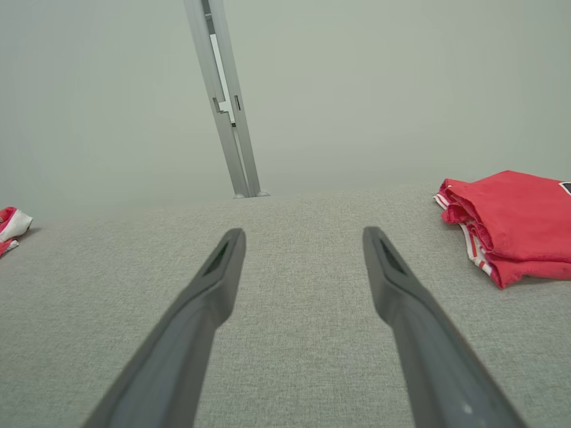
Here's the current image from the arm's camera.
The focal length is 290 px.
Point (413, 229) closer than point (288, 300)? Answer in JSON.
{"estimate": false}

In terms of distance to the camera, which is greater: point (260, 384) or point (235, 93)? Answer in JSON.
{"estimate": "point (235, 93)"}

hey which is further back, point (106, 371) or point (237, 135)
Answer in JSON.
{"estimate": "point (237, 135)"}

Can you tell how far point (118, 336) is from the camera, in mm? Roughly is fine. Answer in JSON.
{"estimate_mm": 265}

